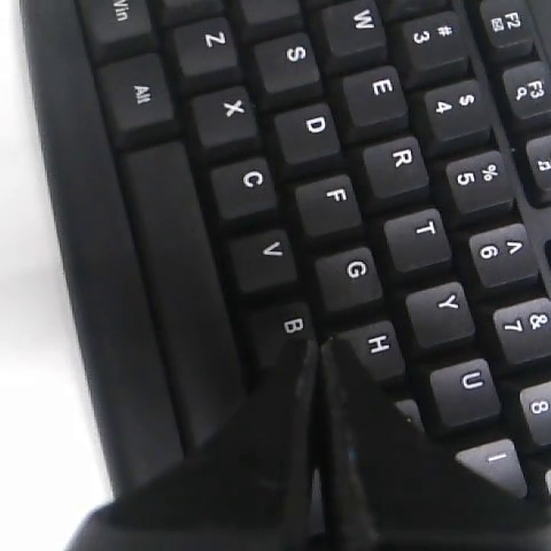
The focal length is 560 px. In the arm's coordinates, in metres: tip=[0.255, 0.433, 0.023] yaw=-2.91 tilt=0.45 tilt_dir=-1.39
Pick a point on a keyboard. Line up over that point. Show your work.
Keyboard: at (393, 177)
Spot straight below the gripper: (314, 399)
Gap right in the image ~ 0.018 m
Gap up in the image ~ 0.055 m
Image right, in the arm's axes = (cos(yaw), sin(yaw)) = (cos(-2.91), sin(-2.91)) = (-0.973, -0.230)
Image up, in the arm's axes = (-sin(yaw), cos(yaw)) = (0.230, -0.973)
Move = gap right * image right + gap up * image up = 0.018 * (-0.973, -0.230) + 0.055 * (0.230, -0.973) = (-0.005, -0.058) m
Goal = tip + move = (0.255, 0.433) + (-0.005, -0.058) = (0.250, 0.375) m
Length of the move = sqrt((-0.005)**2 + (-0.058)**2) = 0.058 m
Lined up before moving (within 0.02 m)? 0.058 >= 0.02, so no
